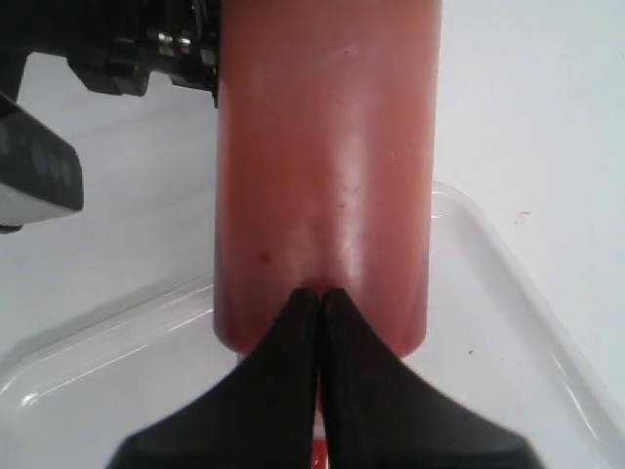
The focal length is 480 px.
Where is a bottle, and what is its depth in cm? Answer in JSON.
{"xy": [328, 80], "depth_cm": 11.9}
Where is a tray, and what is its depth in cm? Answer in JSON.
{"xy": [495, 351], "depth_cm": 23.1}
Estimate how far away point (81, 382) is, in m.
0.22
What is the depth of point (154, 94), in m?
0.29
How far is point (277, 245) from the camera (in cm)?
12.4
